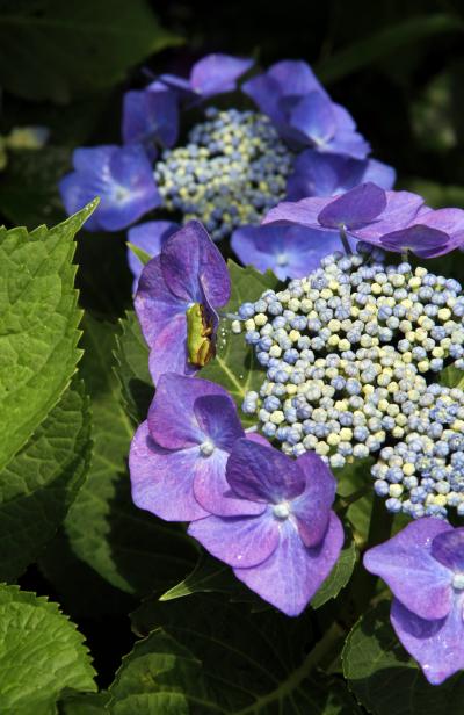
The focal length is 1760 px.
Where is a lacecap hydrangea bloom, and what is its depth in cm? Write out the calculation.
Pixel: (223, 151)
Edge pixels: (60, 183), (355, 128)
Span in the image = sqrt((355 - 60)**2 + (183 - 128)**2) = 300 px
Physical span ~ 10.8 cm
Distance = focal length * physical span / span in the image = 1760 * 10.8 / 300 = 63.4 cm
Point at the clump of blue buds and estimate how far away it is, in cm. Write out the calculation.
Pixel: (225, 171)
Edge pixels: (165, 204), (281, 141)
Span in the image = sqrt((281 - 165)**2 + (204 - 141)**2) = 132 px
Physical span ~ 4.7 cm
Distance = focal length * physical span / span in the image = 1760 * 4.7 / 132 = 62.7 cm
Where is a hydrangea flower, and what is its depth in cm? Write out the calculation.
Pixel: (275, 525)
Edge pixels: (254, 443), (296, 613)
Span in the image = sqrt((296 - 254)**2 + (613 - 443)**2) = 175 px
Physical span ~ 4.7 cm
Distance = focal length * physical span / span in the image = 1760 * 4.7 / 175 = 47.3 cm
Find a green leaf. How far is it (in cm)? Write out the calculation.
Pixel: (108, 492)
Edge pixels: (87, 316), (138, 592)
Span in the image = sqrt((138 - 87)**2 + (592 - 316)**2) = 281 px
Physical span ~ 9.5 cm
Distance = focal length * physical span / span in the image = 1760 * 9.5 / 281 = 59.5 cm
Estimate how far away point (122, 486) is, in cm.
59.7
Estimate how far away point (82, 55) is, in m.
0.738
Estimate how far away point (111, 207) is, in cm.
64.0
